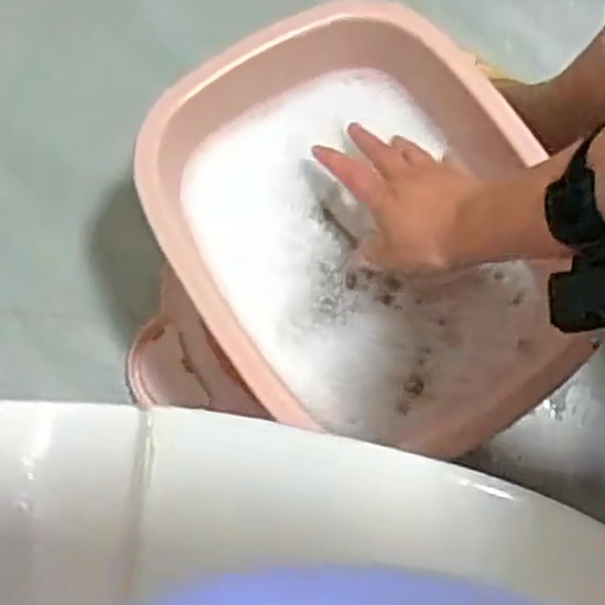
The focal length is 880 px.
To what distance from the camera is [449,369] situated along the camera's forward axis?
2.316 feet

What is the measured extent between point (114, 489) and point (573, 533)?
233 mm

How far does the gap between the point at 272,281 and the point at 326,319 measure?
54 millimetres

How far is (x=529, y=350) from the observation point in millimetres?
701

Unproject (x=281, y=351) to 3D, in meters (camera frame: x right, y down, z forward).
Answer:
(-0.016, 0.039, 0.705)

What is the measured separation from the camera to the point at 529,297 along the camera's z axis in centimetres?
70.7

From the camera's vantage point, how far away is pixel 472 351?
70.8cm

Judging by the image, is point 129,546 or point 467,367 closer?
point 129,546

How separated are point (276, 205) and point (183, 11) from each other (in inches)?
15.02

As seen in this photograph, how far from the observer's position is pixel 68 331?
36.53 inches

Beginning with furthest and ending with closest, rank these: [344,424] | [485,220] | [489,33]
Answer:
[489,33], [344,424], [485,220]

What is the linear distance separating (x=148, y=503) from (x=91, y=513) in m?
0.028

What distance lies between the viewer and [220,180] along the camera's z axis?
0.741 m

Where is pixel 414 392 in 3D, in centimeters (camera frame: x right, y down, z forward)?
(9.0, 7.1, 70.1)

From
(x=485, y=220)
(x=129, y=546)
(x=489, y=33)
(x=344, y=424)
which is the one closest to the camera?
(x=129, y=546)

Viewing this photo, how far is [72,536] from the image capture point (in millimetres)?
408

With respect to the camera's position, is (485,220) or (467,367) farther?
(467,367)

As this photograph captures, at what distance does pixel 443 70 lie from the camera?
71.1 cm

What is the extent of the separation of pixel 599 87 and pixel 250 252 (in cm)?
32.8

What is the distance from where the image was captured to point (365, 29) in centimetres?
71.1

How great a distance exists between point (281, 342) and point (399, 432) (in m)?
0.117

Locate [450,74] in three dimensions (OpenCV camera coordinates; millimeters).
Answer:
(120, -186, 711)
